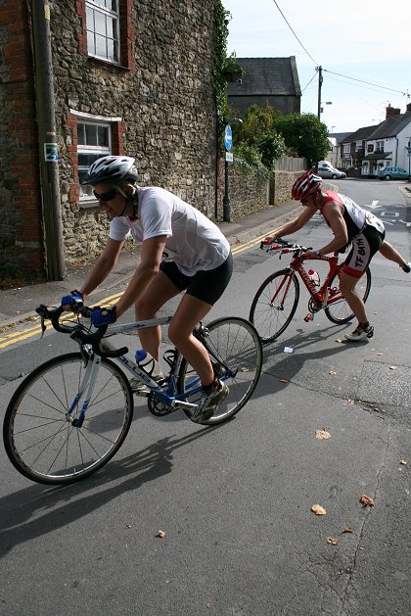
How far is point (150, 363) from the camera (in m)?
3.57
